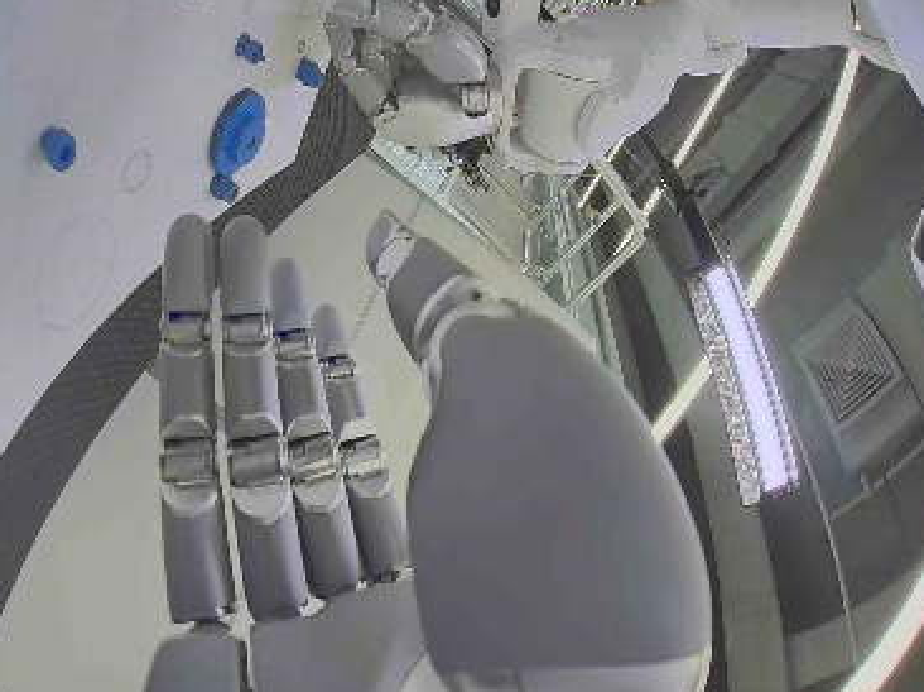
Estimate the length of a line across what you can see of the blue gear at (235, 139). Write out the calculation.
Physical span: about 5.6 cm
Edge pixels: (232, 174), (240, 91)
Span in the image = sqrt((240 - 232)^2 + (174 - 91)^2) = 83 px
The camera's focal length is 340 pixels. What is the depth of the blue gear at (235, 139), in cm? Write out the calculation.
Depth = focal length * physical span / span in the image = 340 * 5.6 / 83 = 22.9 cm
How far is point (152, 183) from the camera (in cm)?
17.6
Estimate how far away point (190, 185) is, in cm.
22.2
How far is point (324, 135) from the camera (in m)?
0.454
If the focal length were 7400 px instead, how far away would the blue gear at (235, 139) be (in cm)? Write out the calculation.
Depth = focal length * physical span / span in the image = 7400 * 5.6 / 83 = 499.3 cm
